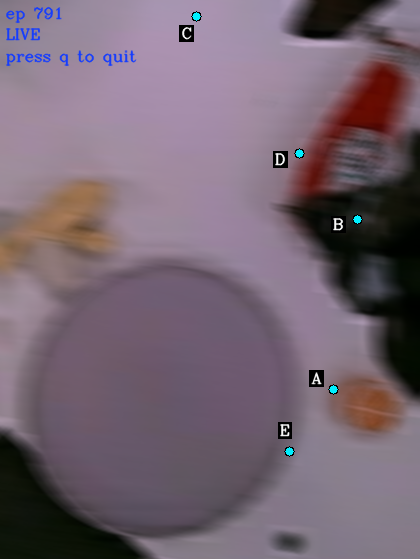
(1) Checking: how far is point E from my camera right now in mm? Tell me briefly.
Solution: Roughly 583 mm.
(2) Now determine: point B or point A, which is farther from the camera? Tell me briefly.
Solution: Point A is the farther one.
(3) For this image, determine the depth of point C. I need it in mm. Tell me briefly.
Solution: 551 mm, roughly.
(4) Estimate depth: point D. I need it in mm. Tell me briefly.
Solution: Roughly 561 mm from the viewpoint.
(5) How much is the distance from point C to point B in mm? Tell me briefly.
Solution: Roughly 494 mm.
